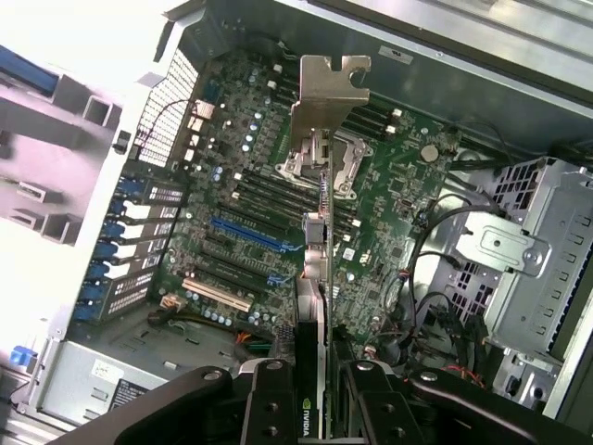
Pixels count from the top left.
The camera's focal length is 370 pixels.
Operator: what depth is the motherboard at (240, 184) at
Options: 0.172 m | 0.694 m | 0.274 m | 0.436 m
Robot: 0.436 m
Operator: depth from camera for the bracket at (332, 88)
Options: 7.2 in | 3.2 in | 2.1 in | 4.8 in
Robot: 4.8 in
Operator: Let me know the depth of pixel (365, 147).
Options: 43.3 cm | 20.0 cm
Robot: 43.3 cm
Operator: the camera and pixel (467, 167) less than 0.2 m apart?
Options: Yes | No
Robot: No
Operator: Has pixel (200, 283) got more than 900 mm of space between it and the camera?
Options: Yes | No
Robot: No
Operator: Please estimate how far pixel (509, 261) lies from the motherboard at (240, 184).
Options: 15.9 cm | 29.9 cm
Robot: 29.9 cm
